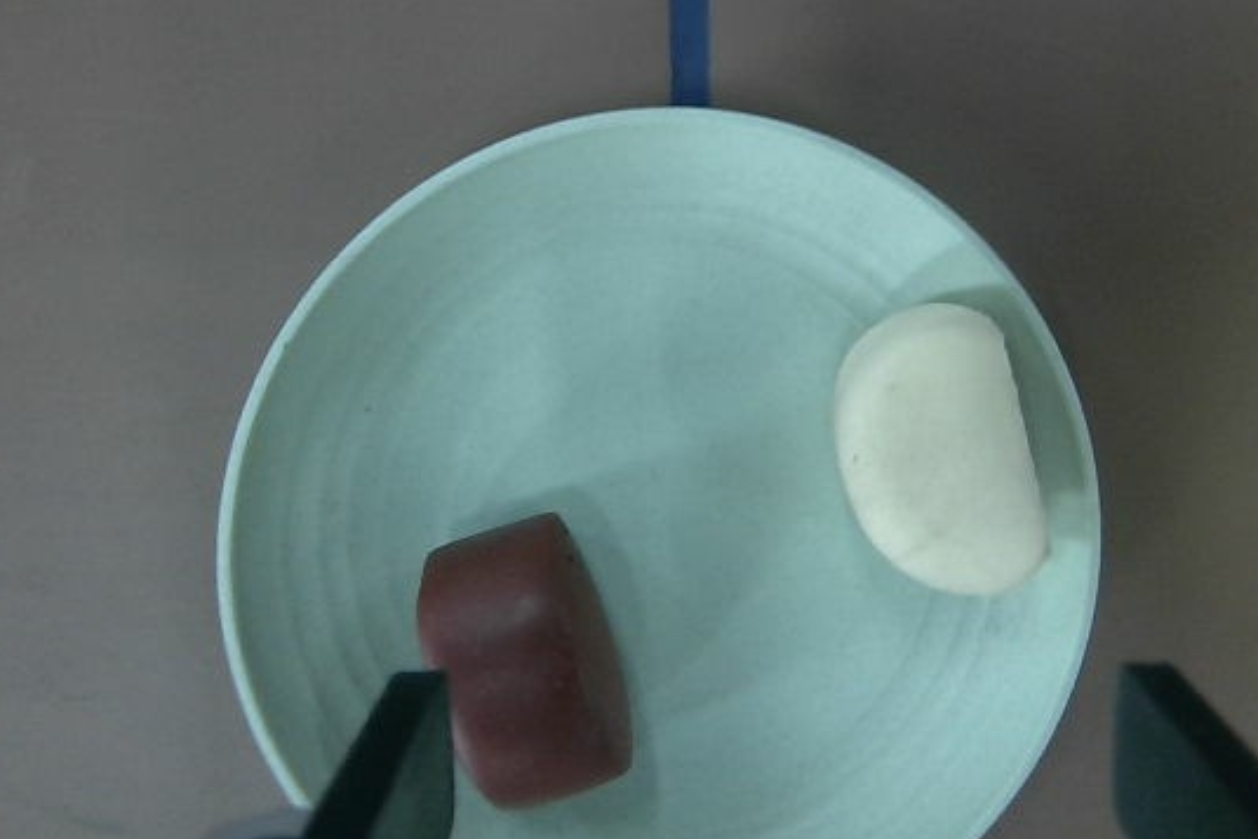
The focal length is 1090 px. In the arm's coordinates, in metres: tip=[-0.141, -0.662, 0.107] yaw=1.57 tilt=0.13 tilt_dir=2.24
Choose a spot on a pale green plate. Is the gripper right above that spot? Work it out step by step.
Pale green plate: pixel (640, 372)
Where the gripper would land: (697, 522)
Offset right in the image ≈ -0.013 m
Offset up in the image ≈ 0.038 m
Image right, in the arm's axes = (cos(yaw), sin(yaw)) = (cos(1.57), sin(1.57)) = (0.001, 1.000)
Image up, in the arm's axes = (-sin(yaw), cos(yaw)) = (-1.000, 0.001)
Move = offset right × image right + offset up × image up = -0.013 × (0.001, 1.000) + 0.038 × (-1.000, 0.001) = (-0.038, -0.013) m
Target = tip + move = (-0.141, -0.662) + (-0.038, -0.013) = (-0.179, -0.675) m
Distance to move = √((-0.038)² + (-0.013)²) = 0.040 m
Lined up (within 0.02 m)? 0.040 ≥ 0.02, so no
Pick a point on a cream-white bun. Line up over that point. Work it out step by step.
Cream-white bun: pixel (944, 447)
Where the gripper would land: (697, 522)
Offset right in the image ≈ 0.050 m
Offset up in the image ≈ 0.024 m
Image right, in the arm's axes = (cos(yaw), sin(yaw)) = (cos(1.57), sin(1.57)) = (0.001, 1.000)
Image up, in the arm's axes = (-sin(yaw), cos(yaw)) = (-1.000, 0.001)
Move = offset right × image right + offset up × image up = 0.050 × (0.001, 1.000) + 0.024 × (-1.000, 0.001) = (-0.024, 0.050) m
Target = tip + move = (-0.141, -0.662) + (-0.024, 0.050) = (-0.165, -0.612) m
Distance to move = √((-0.024)² + 0.050²) = 0.055 m
Already lined up (within 0.02 m)? 0.055 ≥ 0.02, so no
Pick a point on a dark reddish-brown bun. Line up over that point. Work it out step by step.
Dark reddish-brown bun: pixel (525, 659)
Where the gripper would land: (697, 522)
Offset right in the image ≈ -0.040 m
Offset up in the image ≈ -0.019 m
Image right, in the arm's axes = (cos(yaw), sin(yaw)) = (cos(1.57), sin(1.57)) = (0.001, 1.000)
Image up, in the arm's axes = (-sin(yaw), cos(yaw)) = (-1.000, 0.001)
Move = offset right × image right + offset up × image up = -0.040 × (0.001, 1.000) + (-0.019) × (-1.000, 0.001) = (0.019, -0.040) m
Target = tip + move = (-0.141, -0.662) + (0.019, -0.040) = (-0.122, -0.702) m
Distance to move = √(0.019² + (-0.040)²) = 0.044 m
Already lined up (within 0.02 m)? 0.044 ≥ 0.02, so no
